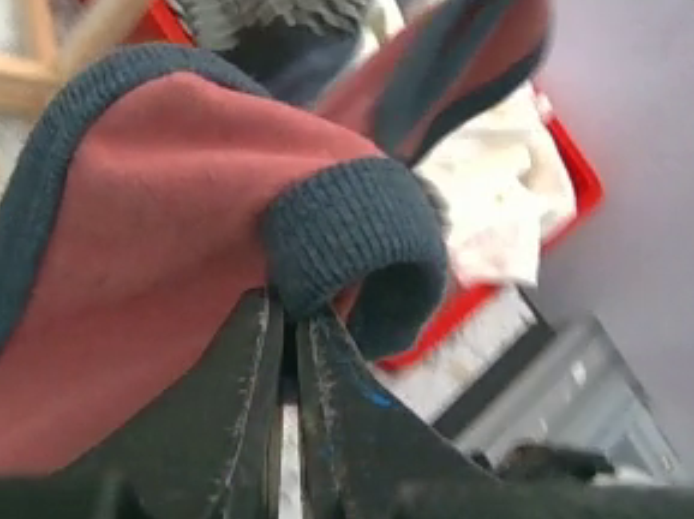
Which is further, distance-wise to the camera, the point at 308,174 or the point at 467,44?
the point at 467,44

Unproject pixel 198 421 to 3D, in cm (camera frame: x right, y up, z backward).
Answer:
(-1.5, -1.6, -9.4)

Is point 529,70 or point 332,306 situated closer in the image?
point 332,306

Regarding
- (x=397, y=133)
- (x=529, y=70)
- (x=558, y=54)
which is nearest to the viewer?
(x=397, y=133)

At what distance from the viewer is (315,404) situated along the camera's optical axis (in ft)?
0.340

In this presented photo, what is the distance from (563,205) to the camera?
0.647 meters

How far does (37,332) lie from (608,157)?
63.0 cm

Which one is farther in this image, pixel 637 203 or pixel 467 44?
pixel 637 203

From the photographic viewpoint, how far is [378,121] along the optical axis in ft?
0.970

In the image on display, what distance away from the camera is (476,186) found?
2.058 ft

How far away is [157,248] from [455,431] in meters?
0.535

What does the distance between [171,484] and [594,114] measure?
695 millimetres

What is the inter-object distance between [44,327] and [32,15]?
17.84 inches

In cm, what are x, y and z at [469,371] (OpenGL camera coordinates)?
(8.9, -8.1, -69.7)

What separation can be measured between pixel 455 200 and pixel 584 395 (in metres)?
0.235

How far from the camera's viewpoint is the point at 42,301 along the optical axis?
0.169m

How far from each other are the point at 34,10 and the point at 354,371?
52.5cm

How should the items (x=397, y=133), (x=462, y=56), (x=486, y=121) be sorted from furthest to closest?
(x=486, y=121) > (x=462, y=56) > (x=397, y=133)

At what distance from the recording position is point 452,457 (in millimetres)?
88

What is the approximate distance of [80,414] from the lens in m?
0.164

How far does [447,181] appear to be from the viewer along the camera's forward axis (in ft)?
1.983

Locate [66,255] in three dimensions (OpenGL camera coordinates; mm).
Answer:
(-50, 1, -165)

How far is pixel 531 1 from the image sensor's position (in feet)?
1.067
